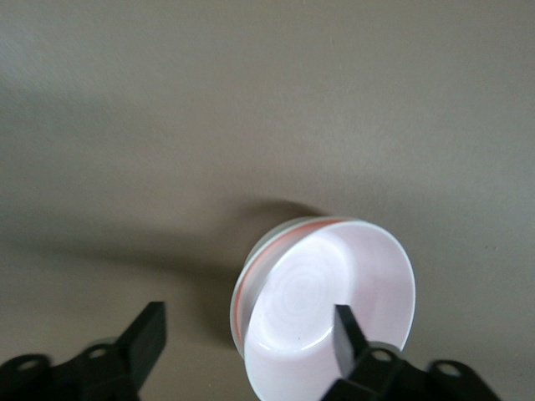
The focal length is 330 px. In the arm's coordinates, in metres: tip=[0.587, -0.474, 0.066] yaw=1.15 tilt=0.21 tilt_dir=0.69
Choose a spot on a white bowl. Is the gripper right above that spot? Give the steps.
White bowl: pixel (243, 289)
Where the gripper would land: (247, 316)
Gap right in the image ≈ 0.000 m
Gap up in the image ≈ 0.009 m
Image right, in the arm's axes = (cos(yaw), sin(yaw)) = (cos(1.15), sin(1.15)) = (0.408, 0.913)
Image up, in the arm's axes = (-sin(yaw), cos(yaw)) = (-0.913, 0.408)
Move = gap right × image right + gap up × image up = 0.000 × (0.408, 0.913) + 0.009 × (-0.913, 0.408) = (-0.008, 0.004) m
New position = tip + move = (0.587, -0.474) + (-0.008, 0.004) = (0.579, -0.470) m
Distance to move = √((-0.008)² + 0.004²) = 0.009 m
Lined up (within 0.02 m)? 0.009 < 0.02, so yes
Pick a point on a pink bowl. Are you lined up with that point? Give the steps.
Pink bowl: pixel (334, 276)
Where the gripper would land: (247, 316)
Gap right in the image ≈ 0.067 m
Gap up in the image ≈ -0.001 m
Image right, in the arm's axes = (cos(yaw), sin(yaw)) = (cos(1.15), sin(1.15)) = (0.408, 0.913)
Image up, in the arm's axes = (-sin(yaw), cos(yaw)) = (-0.913, 0.408)
Move = gap right × image right + gap up × image up = 0.067 × (0.408, 0.913) + (-0.001) × (-0.913, 0.408) = (0.028, 0.061) m
New position = tip + move = (0.587, -0.474) + (0.028, 0.061) = (0.615, -0.413) m
Distance to move = √(0.028² + 0.061²) = 0.067 m
Lined up (within 0.02 m)? 0.067 ≥ 0.02, so no
